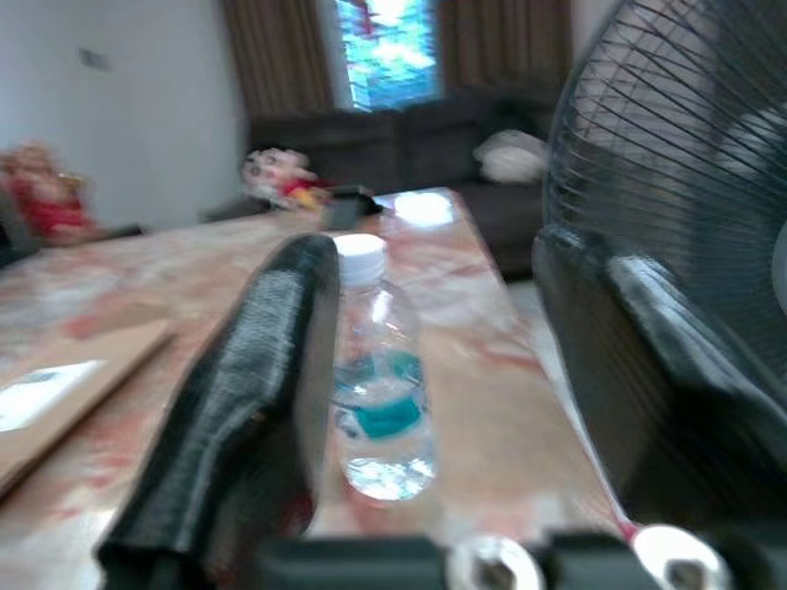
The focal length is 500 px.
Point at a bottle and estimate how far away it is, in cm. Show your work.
Pixel: (381, 406)
Edge pixels: (357, 235), (393, 499)
Span in pixels = √((393 - 357)² + (499 - 235)²) = 266 px
Real span ≈ 13.7 cm
Distance = focal length × real span / span in pixels = 500 × 13.7 / 266 = 25.8 cm
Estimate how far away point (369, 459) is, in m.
0.25
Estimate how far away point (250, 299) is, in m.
0.07
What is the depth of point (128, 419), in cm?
38.9
